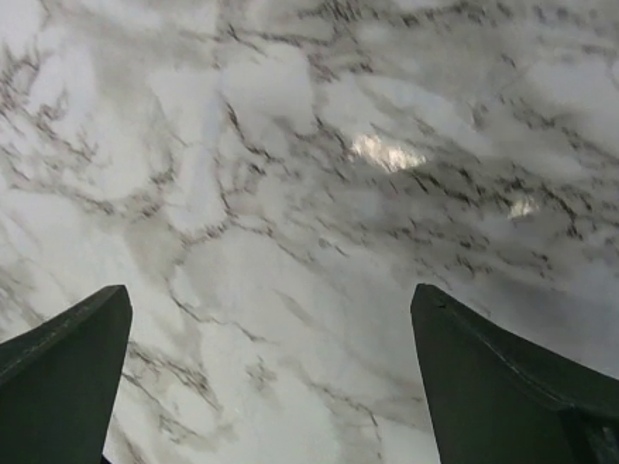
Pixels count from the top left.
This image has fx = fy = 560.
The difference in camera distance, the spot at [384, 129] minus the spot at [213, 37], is -0.029 metres.
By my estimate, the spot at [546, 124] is 0.145 metres from the camera.
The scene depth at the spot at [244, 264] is 0.223 metres.
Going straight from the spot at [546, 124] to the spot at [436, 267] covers 0.053 metres.
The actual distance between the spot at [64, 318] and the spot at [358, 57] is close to 0.113 metres.
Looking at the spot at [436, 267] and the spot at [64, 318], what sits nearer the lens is the spot at [64, 318].
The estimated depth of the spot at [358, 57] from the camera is 0.170 metres.
